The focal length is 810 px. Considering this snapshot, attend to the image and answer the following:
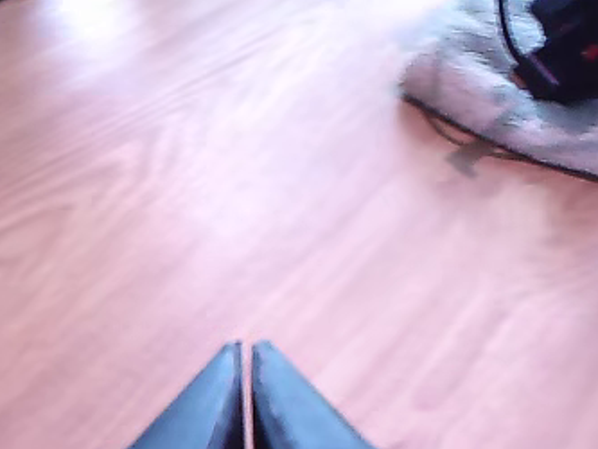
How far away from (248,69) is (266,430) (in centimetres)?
37.4

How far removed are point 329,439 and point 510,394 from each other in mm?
256

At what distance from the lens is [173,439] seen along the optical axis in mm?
98

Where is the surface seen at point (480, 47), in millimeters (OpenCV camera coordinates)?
(101, -99, 463)

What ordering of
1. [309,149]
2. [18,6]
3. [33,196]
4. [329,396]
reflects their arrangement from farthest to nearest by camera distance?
[18,6] > [309,149] > [33,196] > [329,396]

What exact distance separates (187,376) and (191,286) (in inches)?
1.80

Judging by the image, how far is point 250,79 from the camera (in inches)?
17.92

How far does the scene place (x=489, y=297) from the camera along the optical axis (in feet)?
1.22

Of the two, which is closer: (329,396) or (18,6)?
(329,396)

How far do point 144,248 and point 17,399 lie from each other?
3.50 inches

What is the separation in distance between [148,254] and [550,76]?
0.704 ft

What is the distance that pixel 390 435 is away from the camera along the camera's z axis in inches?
12.52

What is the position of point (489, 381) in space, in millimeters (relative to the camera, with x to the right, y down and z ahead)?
(76, 63, 340)

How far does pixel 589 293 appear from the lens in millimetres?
379

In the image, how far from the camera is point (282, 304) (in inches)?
13.79

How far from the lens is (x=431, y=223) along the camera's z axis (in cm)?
39.6

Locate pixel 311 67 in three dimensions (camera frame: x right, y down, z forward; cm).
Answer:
(0.7, -9.1, 46.9)

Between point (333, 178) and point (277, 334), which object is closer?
point (277, 334)

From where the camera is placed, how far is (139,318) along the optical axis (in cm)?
33.7

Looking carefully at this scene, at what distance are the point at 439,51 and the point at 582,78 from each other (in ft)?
0.27

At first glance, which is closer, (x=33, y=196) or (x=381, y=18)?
(x=33, y=196)

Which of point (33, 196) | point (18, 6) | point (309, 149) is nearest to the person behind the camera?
point (33, 196)

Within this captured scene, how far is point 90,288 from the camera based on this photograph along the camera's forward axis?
34.5 centimetres
